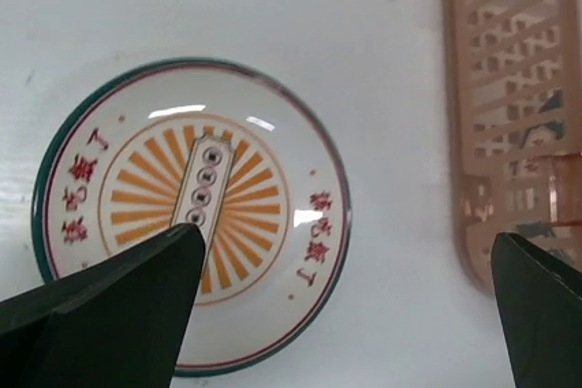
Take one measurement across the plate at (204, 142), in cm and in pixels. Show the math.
Physical size ≈ 19.6 cm
Edge pixels: (68, 116), (327, 297)
Size in pixels = √((327 - 68)² + (297 - 116)²) = 316 px
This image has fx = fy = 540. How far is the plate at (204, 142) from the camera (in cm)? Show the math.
Distance from the camera = focal length · physical size / size in pixels = 540 · 19.6 / 316 = 33.5 cm
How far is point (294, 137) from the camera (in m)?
0.381
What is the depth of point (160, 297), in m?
0.122
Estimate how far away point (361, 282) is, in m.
0.413
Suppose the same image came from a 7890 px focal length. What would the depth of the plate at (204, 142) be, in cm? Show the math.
Distance from the camera = focal length · physical size / size in pixels = 7890 · 19.6 / 316 = 489.4 cm
